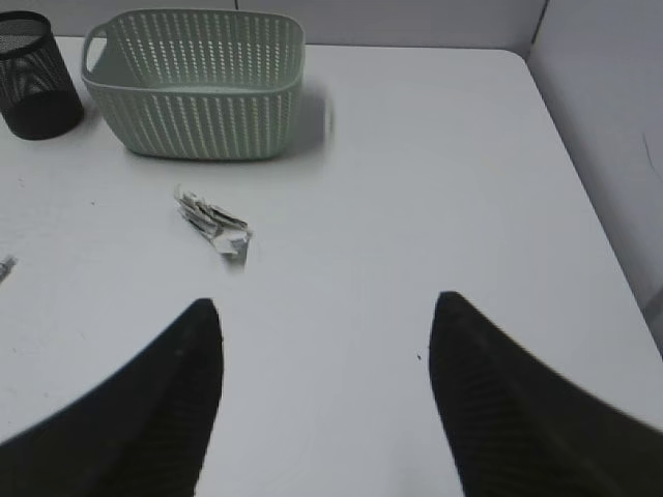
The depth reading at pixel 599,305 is 41.5 cm.
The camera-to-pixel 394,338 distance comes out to 39.2 cm.
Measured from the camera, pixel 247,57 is 57.5 cm away.
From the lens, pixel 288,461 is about 33.4 cm away.
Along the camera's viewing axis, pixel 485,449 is 8.9 cm out.
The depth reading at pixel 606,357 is 38.6 cm.
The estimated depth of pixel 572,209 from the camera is 48.1 cm.
